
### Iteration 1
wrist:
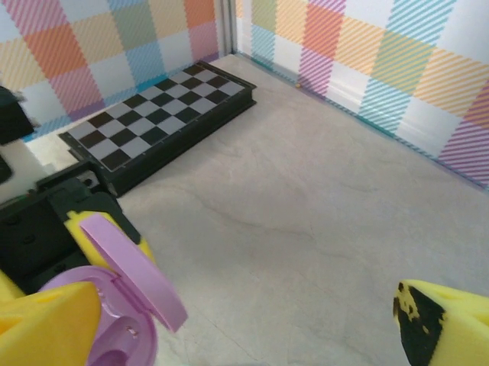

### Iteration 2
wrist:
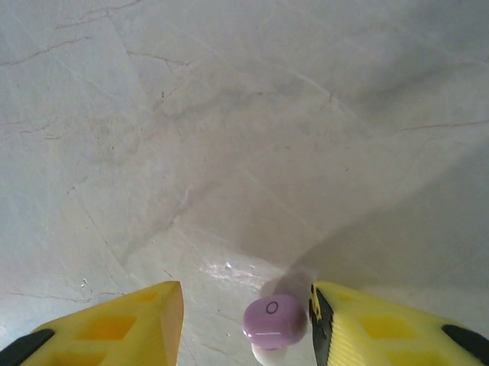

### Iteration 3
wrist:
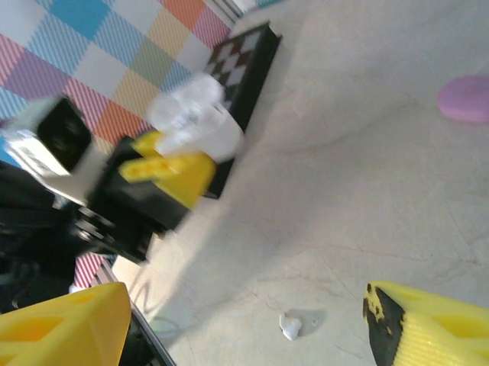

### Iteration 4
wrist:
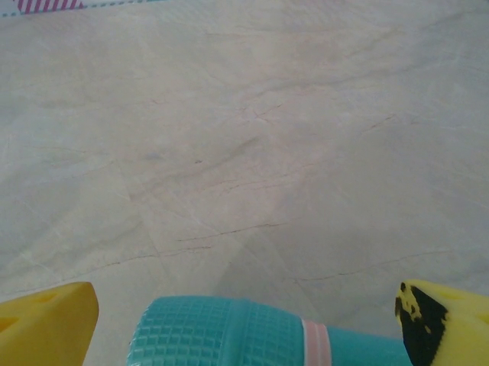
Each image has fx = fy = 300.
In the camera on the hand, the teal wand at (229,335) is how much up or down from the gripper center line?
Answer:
Down by 2.0 centimeters
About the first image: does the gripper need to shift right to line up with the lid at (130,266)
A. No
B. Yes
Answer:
A
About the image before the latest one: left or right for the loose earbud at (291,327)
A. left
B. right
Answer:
B
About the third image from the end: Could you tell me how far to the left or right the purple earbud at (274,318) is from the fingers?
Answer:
Right by 0.9 centimeters
